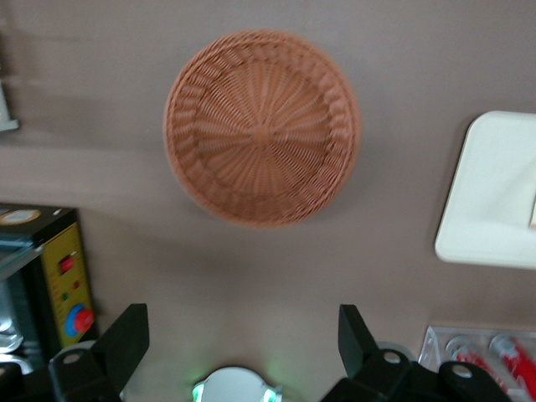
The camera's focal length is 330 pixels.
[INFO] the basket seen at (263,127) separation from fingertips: 398mm.
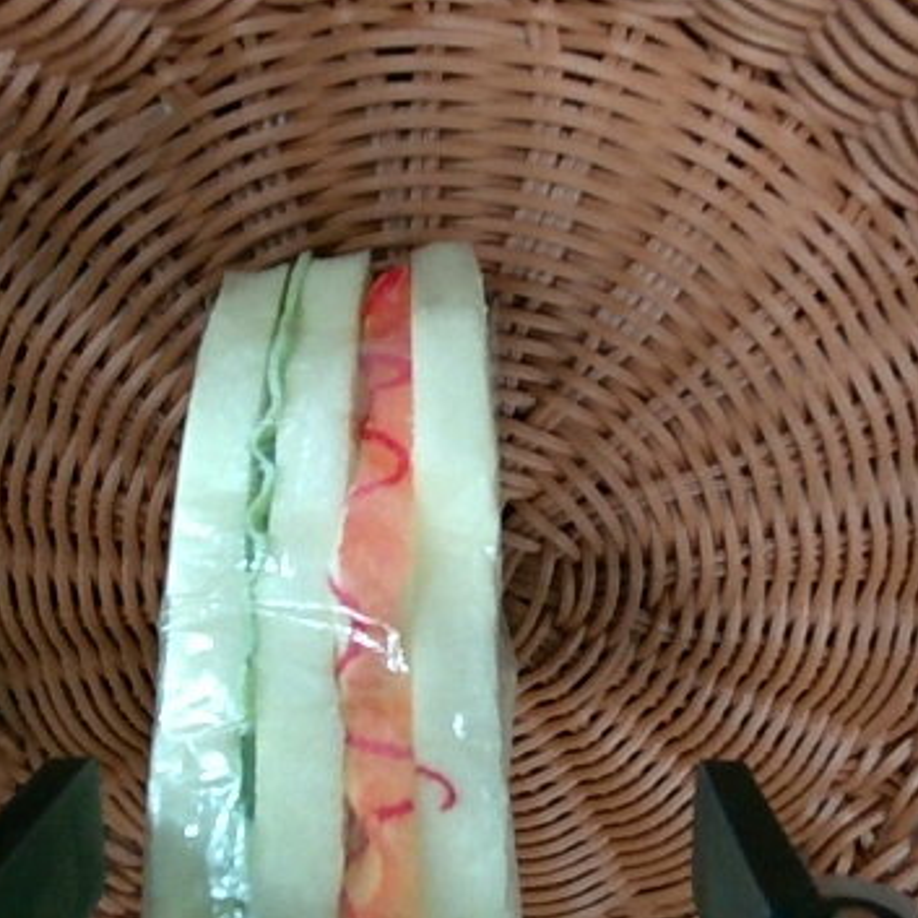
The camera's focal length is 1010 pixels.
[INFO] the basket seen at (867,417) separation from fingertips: 111mm.
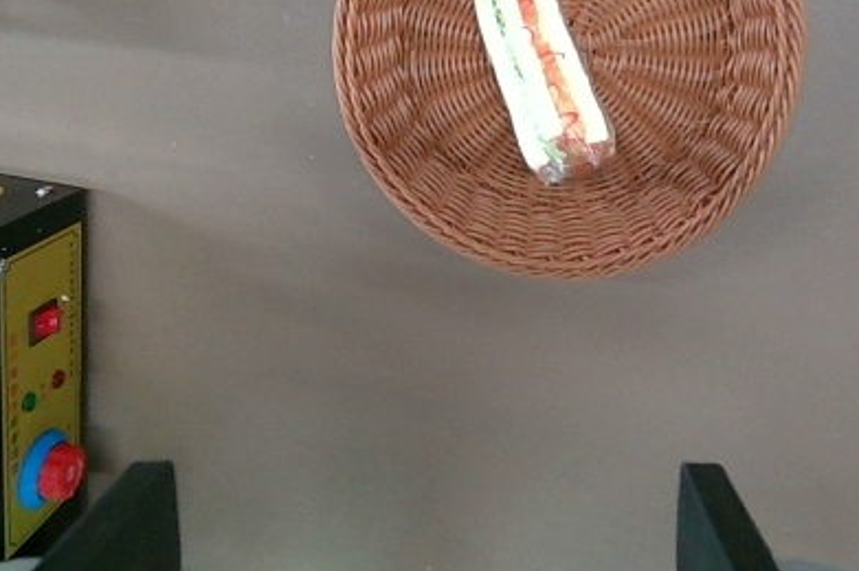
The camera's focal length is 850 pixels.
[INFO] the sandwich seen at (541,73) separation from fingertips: 357mm.
